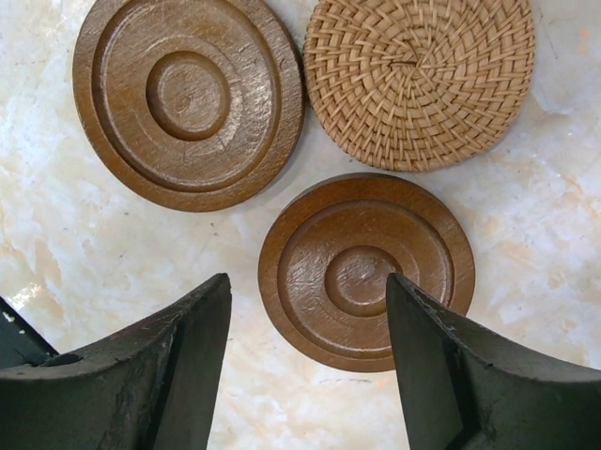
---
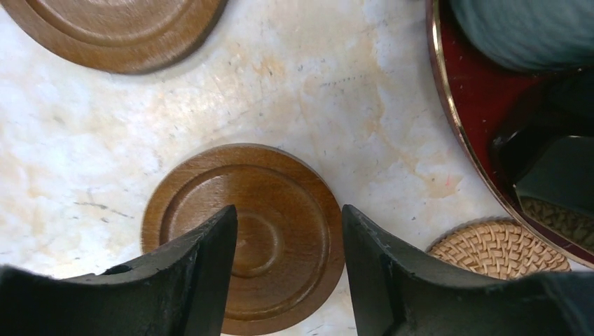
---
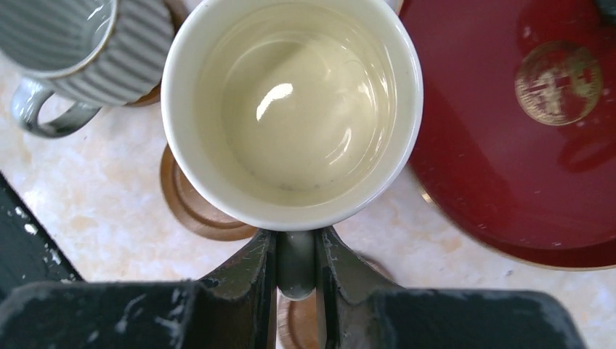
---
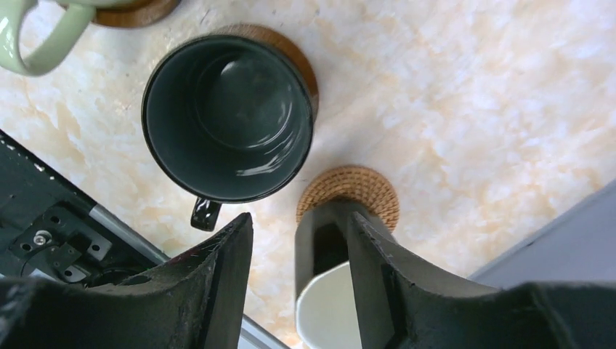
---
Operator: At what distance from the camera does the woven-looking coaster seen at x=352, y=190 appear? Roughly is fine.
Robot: 29cm
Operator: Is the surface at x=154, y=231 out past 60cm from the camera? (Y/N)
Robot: N
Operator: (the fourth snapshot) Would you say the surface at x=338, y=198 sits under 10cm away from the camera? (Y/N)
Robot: N
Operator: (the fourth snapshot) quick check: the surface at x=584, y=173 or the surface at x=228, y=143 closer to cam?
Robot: the surface at x=228, y=143
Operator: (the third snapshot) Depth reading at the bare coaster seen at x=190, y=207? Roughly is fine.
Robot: 26cm
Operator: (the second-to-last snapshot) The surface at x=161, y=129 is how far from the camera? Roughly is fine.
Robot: 27cm
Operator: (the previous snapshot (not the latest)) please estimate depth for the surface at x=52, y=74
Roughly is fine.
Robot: 18cm
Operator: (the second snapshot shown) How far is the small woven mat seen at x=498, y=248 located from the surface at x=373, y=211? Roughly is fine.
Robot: 8cm
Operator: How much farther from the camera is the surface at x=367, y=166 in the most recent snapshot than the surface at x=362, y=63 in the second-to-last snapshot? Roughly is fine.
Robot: 16cm
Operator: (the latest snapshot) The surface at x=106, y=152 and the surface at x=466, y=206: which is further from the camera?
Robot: the surface at x=466, y=206
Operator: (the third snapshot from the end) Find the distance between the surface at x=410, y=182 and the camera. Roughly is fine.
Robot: 17cm
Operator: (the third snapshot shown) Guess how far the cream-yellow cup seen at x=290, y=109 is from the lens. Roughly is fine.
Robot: 13cm
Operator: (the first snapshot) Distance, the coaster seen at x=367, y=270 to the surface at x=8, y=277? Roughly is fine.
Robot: 21cm
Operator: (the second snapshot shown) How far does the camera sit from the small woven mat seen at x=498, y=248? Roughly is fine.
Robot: 17cm
